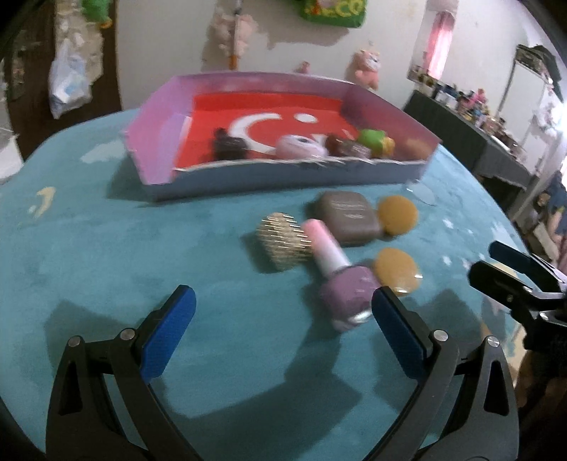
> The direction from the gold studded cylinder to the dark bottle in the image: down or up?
up
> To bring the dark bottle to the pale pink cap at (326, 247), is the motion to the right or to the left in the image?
right
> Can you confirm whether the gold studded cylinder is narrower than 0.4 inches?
no
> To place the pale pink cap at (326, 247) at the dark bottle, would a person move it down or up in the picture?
up
